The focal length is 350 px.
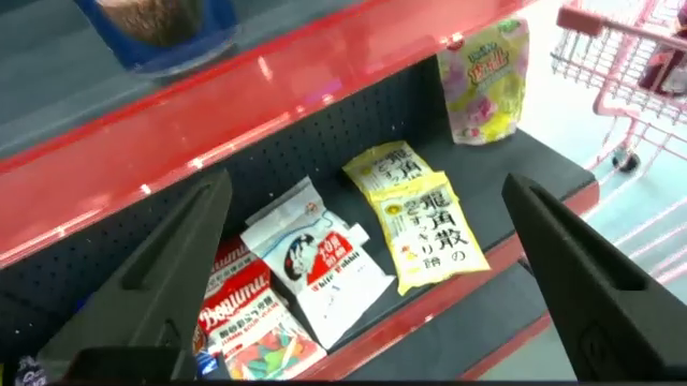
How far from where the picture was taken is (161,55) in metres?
0.16

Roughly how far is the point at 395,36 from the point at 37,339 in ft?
2.38

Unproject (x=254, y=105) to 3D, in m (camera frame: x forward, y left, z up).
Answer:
(0.174, 0.043, 0.047)

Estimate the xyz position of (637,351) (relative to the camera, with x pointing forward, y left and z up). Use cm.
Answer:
(6.8, -5.7, -2.9)

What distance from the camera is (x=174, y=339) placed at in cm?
8.5

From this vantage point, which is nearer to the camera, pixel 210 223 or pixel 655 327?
pixel 655 327

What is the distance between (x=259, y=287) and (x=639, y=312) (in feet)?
1.57

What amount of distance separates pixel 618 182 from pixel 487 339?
71.3cm

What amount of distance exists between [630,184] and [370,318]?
1.06m

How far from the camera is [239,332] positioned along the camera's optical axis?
48.9 centimetres

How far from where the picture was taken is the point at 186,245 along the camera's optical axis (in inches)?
3.65

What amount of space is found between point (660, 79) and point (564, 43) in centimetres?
13.7

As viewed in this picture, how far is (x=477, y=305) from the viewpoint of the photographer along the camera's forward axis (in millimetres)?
868

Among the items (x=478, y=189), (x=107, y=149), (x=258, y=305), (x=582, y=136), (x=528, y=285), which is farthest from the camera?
(x=582, y=136)

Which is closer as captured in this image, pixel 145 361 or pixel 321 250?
pixel 145 361

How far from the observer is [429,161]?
2.167ft

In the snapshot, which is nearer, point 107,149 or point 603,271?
point 603,271

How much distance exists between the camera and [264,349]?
480 mm

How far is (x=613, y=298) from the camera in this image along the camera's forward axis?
74 mm

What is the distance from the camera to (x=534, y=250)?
0.10 m

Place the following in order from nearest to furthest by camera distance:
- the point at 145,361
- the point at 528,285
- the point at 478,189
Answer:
the point at 145,361
the point at 478,189
the point at 528,285

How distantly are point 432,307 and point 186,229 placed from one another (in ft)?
1.57

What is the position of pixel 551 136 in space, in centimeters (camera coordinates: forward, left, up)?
(118.8, -70.7, 21.5)
